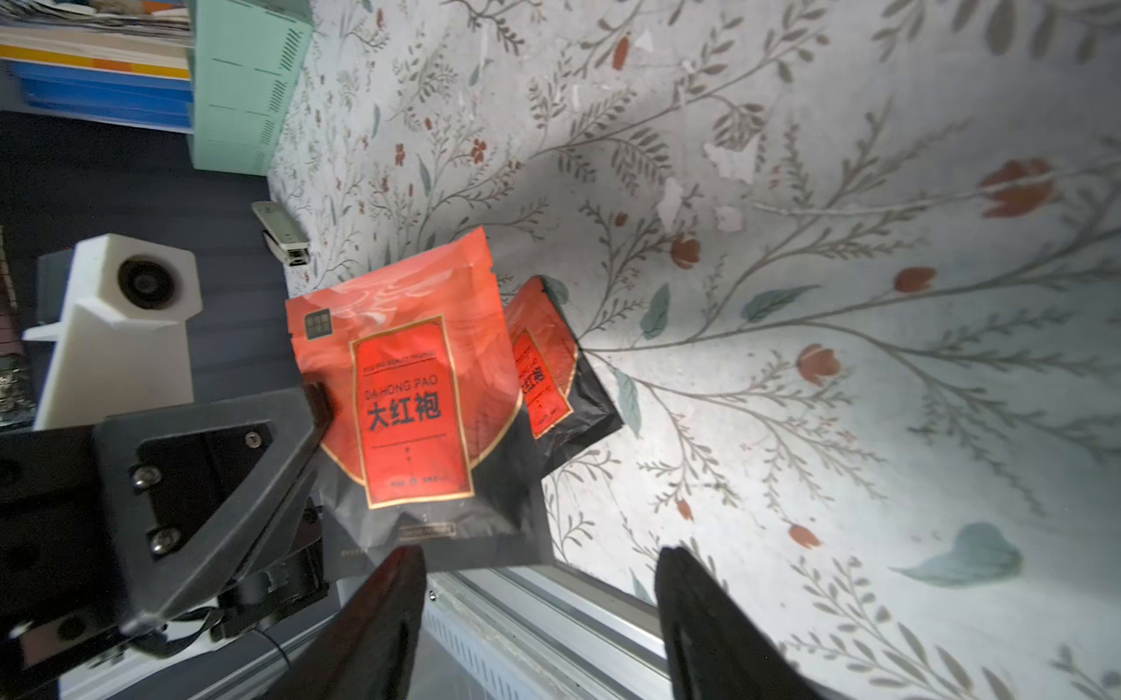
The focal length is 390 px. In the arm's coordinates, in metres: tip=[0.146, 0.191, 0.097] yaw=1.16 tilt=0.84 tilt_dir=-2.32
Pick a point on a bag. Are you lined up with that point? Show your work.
Bag: pixel (430, 458)
Where the gripper would land, going straight down: (712, 444)
Offset right in the image ≈ -0.042 m
Offset up in the image ≈ 0.013 m, ignoring height (the point only appears below the landing spot because of the viewpoint)
Image right, in the arm's axes = (cos(yaw), sin(yaw)) = (cos(1.16), sin(1.16)) = (0.399, 0.917)
Image up, in the arm's axes = (-sin(yaw), cos(yaw)) = (-0.917, 0.399)
Move = offset right · image right + offset up · image up = -0.042 · (0.399, 0.917) + 0.013 · (-0.917, 0.399) = (-0.029, -0.033) m
Target = tip + move = (0.146, 0.191) + (-0.029, -0.033) = (0.117, 0.158) m
Distance to move = √((-0.029)² + (-0.033)²) = 0.044 m
Lined up (within 0.02 m)? 0.044 ≥ 0.02, so no
